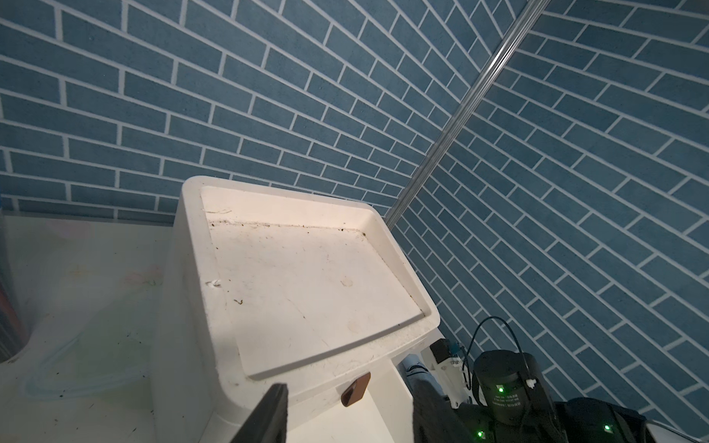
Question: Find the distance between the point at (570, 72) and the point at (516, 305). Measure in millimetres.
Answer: 535 mm

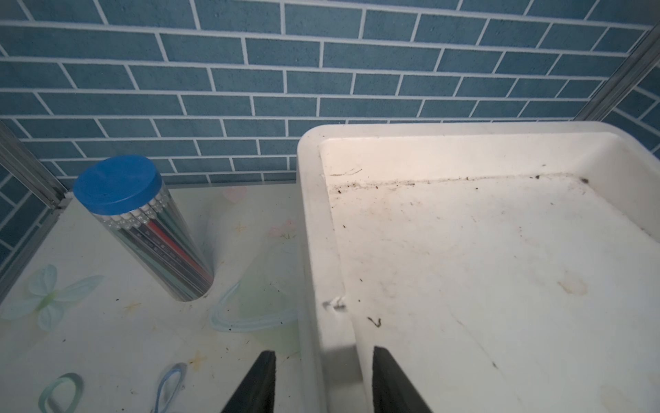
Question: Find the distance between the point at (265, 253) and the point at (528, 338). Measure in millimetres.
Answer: 364 mm

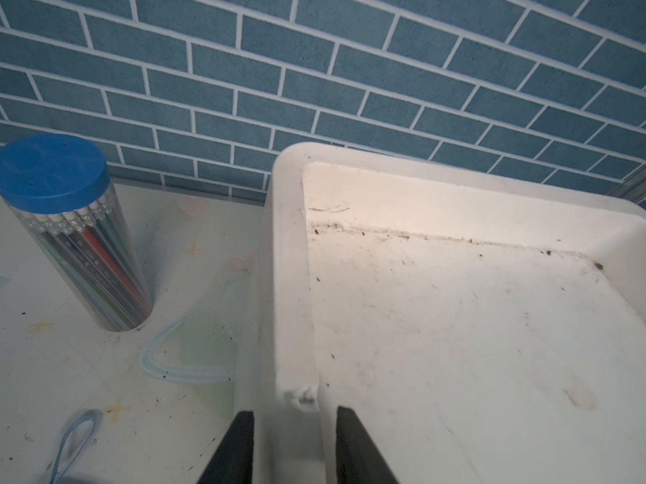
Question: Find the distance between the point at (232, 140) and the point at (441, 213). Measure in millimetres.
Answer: 369 mm

